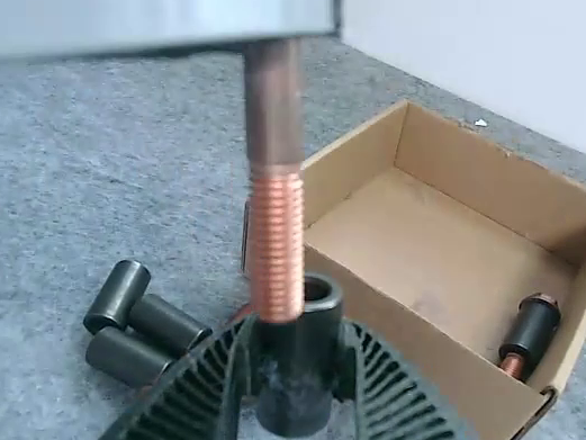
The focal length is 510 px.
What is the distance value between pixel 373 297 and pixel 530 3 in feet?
1.03

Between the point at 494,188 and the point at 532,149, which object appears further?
the point at 532,149

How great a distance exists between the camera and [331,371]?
0.11 m

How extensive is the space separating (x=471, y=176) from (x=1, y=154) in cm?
29.1

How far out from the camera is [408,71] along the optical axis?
1.602 ft

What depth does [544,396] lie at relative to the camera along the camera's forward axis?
177mm

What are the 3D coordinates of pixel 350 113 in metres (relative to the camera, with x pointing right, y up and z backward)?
(0.047, 0.088, -0.416)

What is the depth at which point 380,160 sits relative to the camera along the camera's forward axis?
336 millimetres

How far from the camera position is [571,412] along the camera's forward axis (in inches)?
9.01

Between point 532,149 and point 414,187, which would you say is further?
point 532,149

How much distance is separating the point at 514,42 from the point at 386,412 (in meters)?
0.41

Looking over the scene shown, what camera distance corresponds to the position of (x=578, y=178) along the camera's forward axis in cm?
38.4

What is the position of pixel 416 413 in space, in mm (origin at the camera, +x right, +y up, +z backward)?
(22, -35, -89)

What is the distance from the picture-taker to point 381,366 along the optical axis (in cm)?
10.3

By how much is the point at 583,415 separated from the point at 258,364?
19.5 cm

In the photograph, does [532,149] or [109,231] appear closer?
[109,231]

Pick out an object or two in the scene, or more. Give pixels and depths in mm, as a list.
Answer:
- black sleeve (297, 389): 111 mm

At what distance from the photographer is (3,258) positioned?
0.851ft
